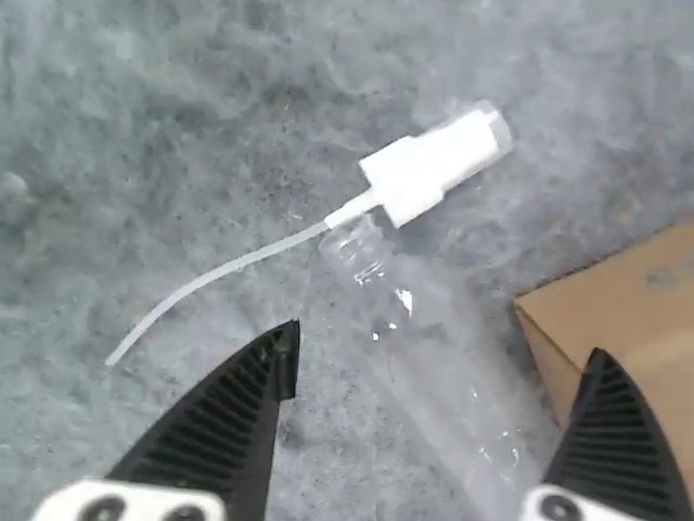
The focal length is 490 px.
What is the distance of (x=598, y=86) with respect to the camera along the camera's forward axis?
14.8 cm

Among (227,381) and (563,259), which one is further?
(563,259)

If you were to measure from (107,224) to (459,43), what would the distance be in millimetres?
119

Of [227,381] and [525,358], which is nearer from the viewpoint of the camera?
[227,381]

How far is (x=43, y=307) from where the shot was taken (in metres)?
0.16

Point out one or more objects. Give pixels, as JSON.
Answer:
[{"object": "clear bottle", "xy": [454, 402]}]

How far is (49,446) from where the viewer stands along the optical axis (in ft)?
0.58

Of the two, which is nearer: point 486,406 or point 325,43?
point 325,43

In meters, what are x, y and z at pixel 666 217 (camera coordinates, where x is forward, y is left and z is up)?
(0.163, -0.103, 0.014)

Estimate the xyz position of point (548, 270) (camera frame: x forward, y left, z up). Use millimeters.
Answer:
(166, -65, -3)

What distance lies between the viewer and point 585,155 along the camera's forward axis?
0.506ft

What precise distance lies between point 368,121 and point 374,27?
2.5cm

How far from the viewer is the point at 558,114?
150 millimetres

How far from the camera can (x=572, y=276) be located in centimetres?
16.7

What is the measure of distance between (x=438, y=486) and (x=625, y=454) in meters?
0.12

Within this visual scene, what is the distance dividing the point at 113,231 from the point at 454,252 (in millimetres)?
109

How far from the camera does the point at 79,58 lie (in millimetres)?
136

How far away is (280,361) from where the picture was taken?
116 mm
